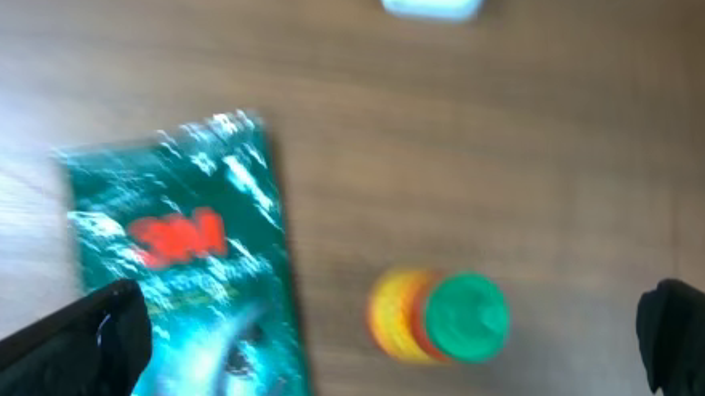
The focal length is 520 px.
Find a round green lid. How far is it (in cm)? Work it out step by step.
Location: (467, 307)
Endpoints: (467, 273), (467, 361)
Span in the image = 361 - 273 = 88 px
Physical span ~ 4.0 cm
Distance from the camera = focal length * physical span / span in the image = 520 * 4.0 / 88 = 23.6 cm
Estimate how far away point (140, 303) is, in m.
0.10
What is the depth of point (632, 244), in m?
0.45
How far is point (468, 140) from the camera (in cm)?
45.1
